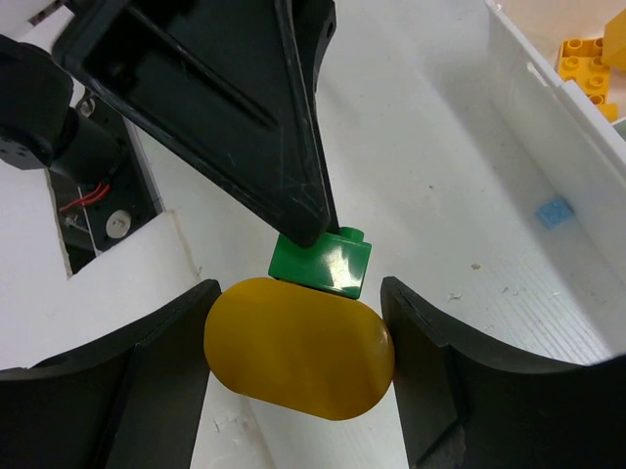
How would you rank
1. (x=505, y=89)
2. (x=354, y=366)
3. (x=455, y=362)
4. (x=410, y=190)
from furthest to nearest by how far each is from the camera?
(x=410, y=190) > (x=505, y=89) > (x=354, y=366) > (x=455, y=362)

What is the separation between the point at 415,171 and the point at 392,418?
18.6cm

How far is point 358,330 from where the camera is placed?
12.3 centimetres

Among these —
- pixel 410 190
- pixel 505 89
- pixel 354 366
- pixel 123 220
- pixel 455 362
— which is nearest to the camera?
pixel 455 362

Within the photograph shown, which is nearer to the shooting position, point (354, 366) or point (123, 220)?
point (354, 366)

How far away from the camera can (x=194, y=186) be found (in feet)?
1.237

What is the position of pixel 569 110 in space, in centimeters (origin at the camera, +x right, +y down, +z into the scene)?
(13.6, -6.7, 20.3)

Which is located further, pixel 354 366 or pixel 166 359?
pixel 354 366

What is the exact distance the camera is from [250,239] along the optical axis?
13.36 inches

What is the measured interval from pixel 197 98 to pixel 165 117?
10mm

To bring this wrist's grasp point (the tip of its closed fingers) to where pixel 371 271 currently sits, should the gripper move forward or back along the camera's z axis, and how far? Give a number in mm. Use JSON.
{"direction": "forward", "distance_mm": 149}

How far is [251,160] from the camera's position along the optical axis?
0.109m

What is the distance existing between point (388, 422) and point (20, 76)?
374 millimetres

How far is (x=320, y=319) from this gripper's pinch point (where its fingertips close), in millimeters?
27

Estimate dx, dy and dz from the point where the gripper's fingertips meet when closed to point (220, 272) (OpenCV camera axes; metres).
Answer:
(-0.078, 0.011, 0.190)

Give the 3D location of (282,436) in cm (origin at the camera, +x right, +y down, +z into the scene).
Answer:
(-2.4, 14.7, 28.3)

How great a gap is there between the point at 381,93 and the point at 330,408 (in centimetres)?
29.1

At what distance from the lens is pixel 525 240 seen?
270 mm

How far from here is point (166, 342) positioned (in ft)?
0.310

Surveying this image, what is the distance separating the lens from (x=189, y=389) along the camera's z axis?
0.110m

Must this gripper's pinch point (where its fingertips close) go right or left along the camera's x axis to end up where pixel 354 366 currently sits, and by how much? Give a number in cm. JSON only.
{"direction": "right", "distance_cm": 1.8}

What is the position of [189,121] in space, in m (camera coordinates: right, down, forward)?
(-0.034, -0.031, 0.104)

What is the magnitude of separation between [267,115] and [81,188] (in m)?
0.384

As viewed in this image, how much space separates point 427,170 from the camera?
307 mm

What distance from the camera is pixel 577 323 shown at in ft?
0.808

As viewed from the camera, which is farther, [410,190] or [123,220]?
[123,220]

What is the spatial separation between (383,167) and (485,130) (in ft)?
0.274
